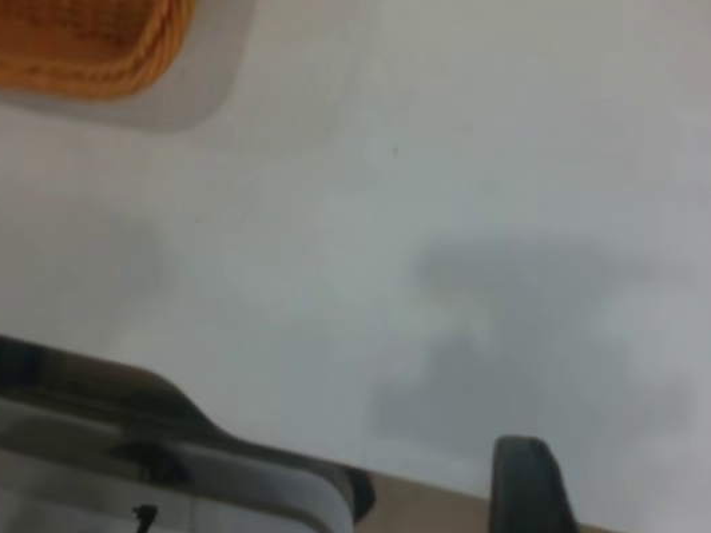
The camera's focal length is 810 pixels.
distance from camera to point (x=452, y=167)? Answer in centimeters.
Answer: In camera coordinates, point (x=452, y=167) has a depth of 41.8 centimeters.
Along the viewing direction, how far away is point (x=412, y=437)? Answer in centimeters.
Answer: The range from the camera to point (x=412, y=437) is 42.5 centimeters.
Give the depth of point (x=274, y=532) relative to the camera. Answer in centimeters.
Answer: The distance between the lens and point (x=274, y=532) is 59.2 centimeters.
